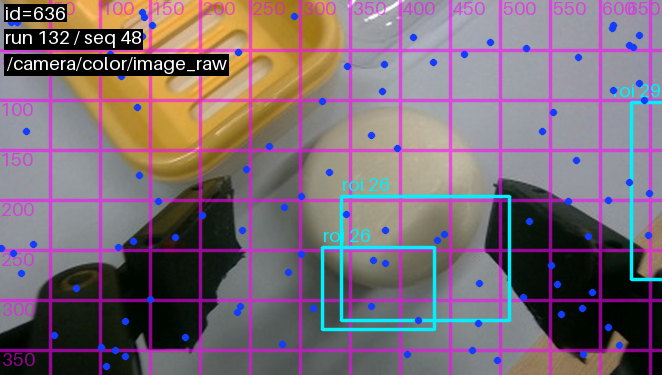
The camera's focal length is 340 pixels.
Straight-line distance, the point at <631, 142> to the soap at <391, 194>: 12.8 cm.
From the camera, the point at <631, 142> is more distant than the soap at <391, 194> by 4.2 cm.
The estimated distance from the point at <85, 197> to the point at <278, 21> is 11.5 cm.
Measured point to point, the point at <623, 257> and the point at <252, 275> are 12.0 cm apart.
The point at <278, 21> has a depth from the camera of 14.8 cm.
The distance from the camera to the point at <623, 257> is 6.2 cm.
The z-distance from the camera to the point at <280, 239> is 14.5 cm.
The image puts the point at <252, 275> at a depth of 14.2 cm.
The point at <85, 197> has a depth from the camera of 14.8 cm.
